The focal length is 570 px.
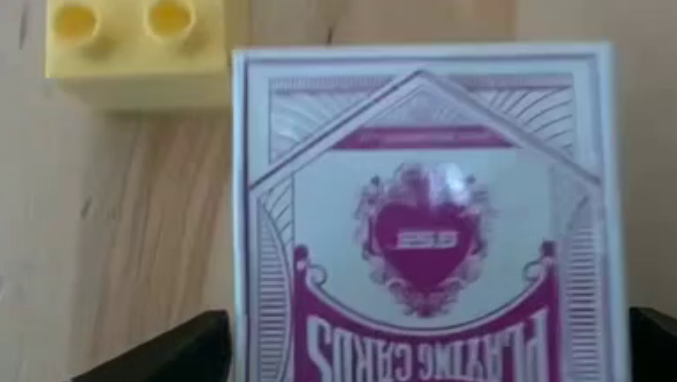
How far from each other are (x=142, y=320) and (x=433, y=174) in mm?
64

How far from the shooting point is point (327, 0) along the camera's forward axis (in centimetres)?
12.0

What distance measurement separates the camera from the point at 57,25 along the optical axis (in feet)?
0.329

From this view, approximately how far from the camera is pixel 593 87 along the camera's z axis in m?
0.094

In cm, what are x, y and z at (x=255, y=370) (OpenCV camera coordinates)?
(-1.3, 2.9, 9.1)

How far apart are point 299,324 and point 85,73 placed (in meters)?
0.056

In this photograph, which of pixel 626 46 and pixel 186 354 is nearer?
pixel 186 354

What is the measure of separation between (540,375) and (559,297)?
1.3cm

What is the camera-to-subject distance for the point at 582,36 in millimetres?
115

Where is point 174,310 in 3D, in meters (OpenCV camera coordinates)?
(-0.032, 0.023, 0.112)

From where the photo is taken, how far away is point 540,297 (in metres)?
0.088

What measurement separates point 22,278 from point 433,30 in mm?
96

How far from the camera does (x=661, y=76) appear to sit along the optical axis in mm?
112

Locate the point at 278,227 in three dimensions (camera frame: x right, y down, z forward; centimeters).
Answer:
(-1.0, 0.6, 9.4)

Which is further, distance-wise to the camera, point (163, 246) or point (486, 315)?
point (163, 246)

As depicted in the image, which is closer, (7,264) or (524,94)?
(524,94)

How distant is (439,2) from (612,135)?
4.6 cm

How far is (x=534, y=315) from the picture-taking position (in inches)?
3.46

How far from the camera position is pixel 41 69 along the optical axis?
0.402 feet

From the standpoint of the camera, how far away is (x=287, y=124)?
3.80 inches

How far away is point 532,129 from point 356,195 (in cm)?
3.1
